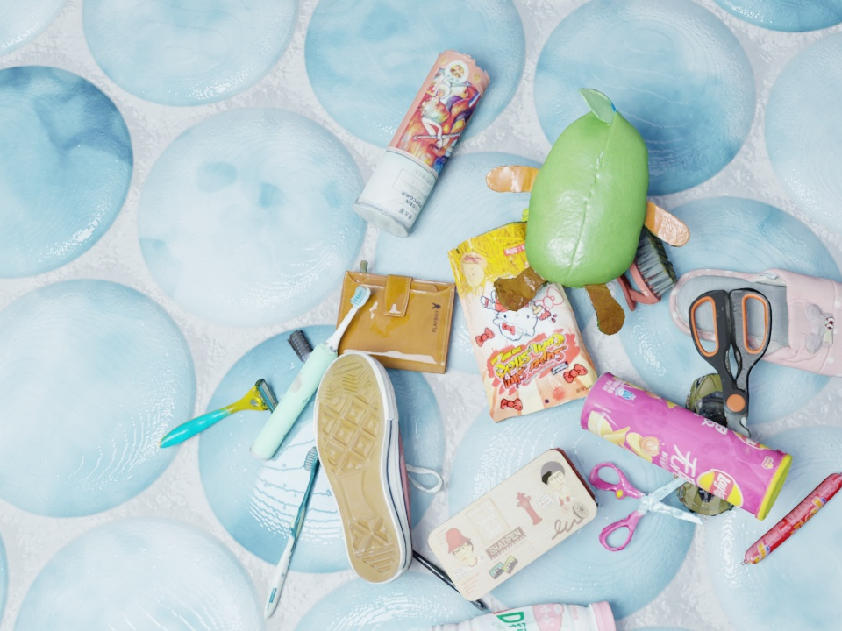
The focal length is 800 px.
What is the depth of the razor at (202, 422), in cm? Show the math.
Edges: (160, 447), (268, 386)
Real size across the line of sight ~ 13.9 cm
Size in the image = sqrt((268 - 160)**2 + (447 - 386)**2) = 124 px
Distance from the camera = focal length * real size / size in the image = 800 * 13.9 / 124 = 89.7 cm
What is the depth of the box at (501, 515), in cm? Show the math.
Edges: (445, 572), (582, 477)
Real size across the line of sight ~ 17.8 cm
Size in the image = sqrt((582 - 445)**2 + (572 - 477)**2) = 167 px
Distance from the camera = focal length * real size / size in the image = 800 * 17.8 / 167 = 85.3 cm
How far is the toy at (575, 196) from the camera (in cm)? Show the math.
Edges: (495, 294), (647, 154)
Real size across the line of sight ~ 22.0 cm
Size in the image = sqrt((647 - 495)**2 + (294 - 154)**2) = 207 px
Distance from the camera = focal length * real size / size in the image = 800 * 22.0 / 207 = 85.0 cm
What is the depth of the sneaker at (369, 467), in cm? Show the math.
Edges: (346, 352), (381, 583)
Real size across the line of sight ~ 25.0 cm
Size in the image = sqrt((381 - 346)**2 + (583 - 352)**2) = 234 px
Distance from the camera = focal length * real size / size in the image = 800 * 25.0 / 234 = 85.5 cm
